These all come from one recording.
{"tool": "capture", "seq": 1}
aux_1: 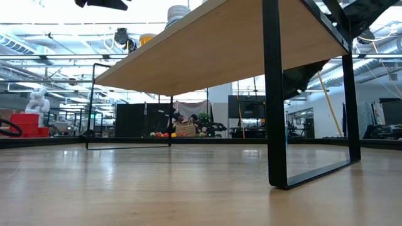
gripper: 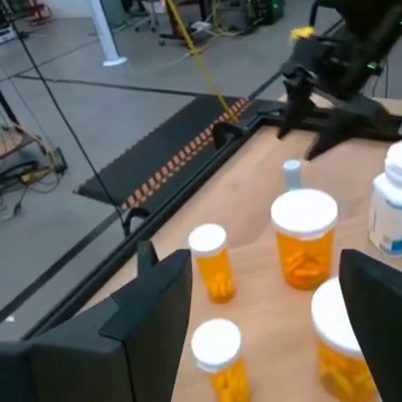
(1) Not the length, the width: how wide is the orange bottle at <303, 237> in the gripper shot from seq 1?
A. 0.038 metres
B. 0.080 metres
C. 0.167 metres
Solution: A.
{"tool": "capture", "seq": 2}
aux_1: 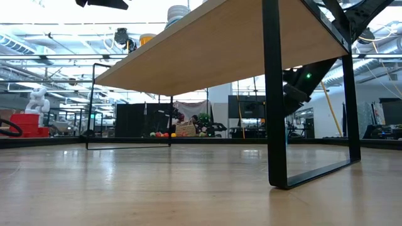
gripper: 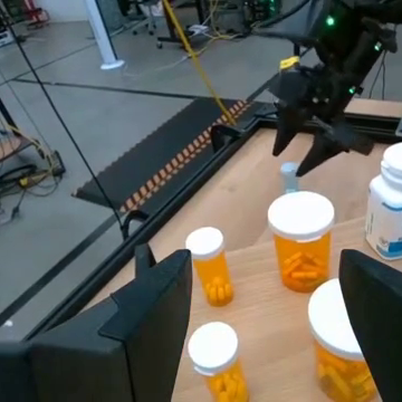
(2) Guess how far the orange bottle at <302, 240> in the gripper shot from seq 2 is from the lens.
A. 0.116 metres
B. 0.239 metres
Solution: B.
